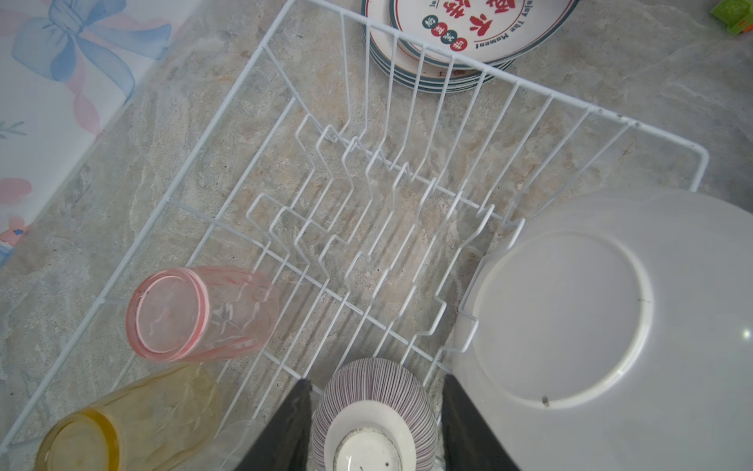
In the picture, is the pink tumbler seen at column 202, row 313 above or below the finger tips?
above
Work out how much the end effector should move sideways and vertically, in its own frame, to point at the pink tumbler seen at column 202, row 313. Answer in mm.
left by 119 mm / down by 40 mm
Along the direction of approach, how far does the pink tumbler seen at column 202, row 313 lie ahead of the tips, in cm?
8.8 cm
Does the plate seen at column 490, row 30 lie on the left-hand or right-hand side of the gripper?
right
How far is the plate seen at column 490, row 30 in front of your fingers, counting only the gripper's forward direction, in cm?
31.3 cm
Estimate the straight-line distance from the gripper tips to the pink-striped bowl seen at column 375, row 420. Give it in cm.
12.8 cm
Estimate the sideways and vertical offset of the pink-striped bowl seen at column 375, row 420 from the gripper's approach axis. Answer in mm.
right by 5 mm / down by 114 mm
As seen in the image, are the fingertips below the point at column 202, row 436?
no
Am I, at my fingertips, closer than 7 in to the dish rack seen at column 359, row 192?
no
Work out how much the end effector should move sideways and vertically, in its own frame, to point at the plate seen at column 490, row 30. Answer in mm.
right by 143 mm / up by 155 mm
